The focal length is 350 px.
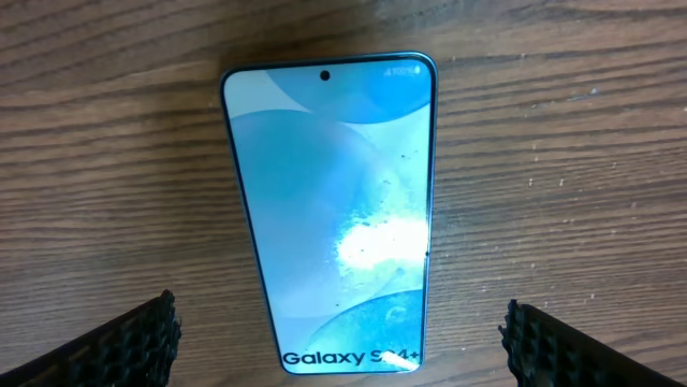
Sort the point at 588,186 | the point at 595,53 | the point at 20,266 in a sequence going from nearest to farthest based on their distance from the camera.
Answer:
1. the point at 595,53
2. the point at 588,186
3. the point at 20,266

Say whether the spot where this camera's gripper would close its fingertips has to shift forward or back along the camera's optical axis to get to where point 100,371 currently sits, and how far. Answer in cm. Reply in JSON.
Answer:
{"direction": "back", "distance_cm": 2.8}

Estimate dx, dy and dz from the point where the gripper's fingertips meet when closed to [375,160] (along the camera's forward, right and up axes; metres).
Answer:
(0.032, 0.012, 0.046)

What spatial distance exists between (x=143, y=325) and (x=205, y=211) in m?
0.079

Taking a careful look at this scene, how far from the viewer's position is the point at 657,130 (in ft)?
0.444

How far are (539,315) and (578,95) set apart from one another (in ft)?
0.301

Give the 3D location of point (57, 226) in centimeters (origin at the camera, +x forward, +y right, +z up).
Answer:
(15.9, -13.2, -1.5)

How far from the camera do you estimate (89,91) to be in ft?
0.433

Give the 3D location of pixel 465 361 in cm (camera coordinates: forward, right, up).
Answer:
(19.4, 6.8, -9.4)

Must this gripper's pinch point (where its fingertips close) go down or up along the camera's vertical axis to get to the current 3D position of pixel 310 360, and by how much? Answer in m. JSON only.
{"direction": "down", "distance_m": 0.051}

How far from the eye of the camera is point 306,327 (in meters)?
0.166

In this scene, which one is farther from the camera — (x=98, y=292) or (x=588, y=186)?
(x=98, y=292)

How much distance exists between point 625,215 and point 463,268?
7.3 centimetres

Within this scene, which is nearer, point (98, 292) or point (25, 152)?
point (25, 152)

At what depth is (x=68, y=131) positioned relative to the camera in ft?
0.457

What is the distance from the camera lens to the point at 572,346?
69 mm

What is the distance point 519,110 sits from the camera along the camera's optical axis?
0.133 metres

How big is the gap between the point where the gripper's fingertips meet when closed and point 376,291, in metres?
0.062

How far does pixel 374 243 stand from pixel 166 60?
0.105 m

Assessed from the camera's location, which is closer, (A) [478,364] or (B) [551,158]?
(B) [551,158]

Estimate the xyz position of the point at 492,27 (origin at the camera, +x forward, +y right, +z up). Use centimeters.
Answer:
(12.0, 5.1, 5.8)

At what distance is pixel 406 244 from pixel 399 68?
69 mm

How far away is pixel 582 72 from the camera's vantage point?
12.6cm

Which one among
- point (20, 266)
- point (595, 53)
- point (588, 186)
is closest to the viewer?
point (595, 53)

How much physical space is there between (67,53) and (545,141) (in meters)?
0.185

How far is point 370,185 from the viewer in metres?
0.131

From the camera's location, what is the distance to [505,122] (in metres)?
0.135
